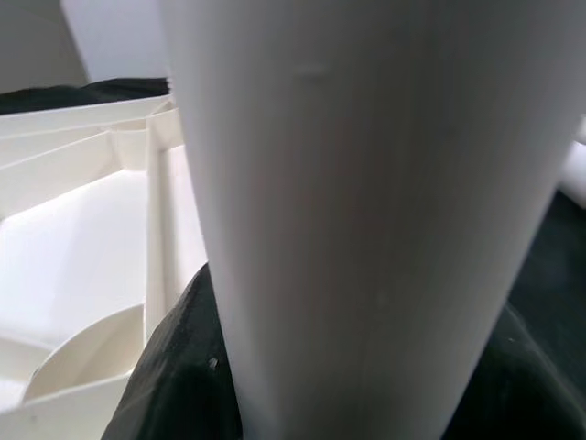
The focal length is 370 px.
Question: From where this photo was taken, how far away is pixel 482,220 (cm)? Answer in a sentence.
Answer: Pixel 482,220 has a depth from the camera of 5cm.

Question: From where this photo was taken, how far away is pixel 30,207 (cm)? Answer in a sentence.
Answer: Pixel 30,207 has a depth from the camera of 27cm.

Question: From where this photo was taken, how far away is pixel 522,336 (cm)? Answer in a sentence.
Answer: Pixel 522,336 has a depth from the camera of 6cm.

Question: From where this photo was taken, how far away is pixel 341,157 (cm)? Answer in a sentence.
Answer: Pixel 341,157 has a depth from the camera of 5cm.

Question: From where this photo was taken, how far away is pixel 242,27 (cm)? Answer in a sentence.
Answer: Pixel 242,27 has a depth from the camera of 4cm.

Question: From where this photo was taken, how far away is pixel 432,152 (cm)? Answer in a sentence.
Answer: Pixel 432,152 has a depth from the camera of 5cm.

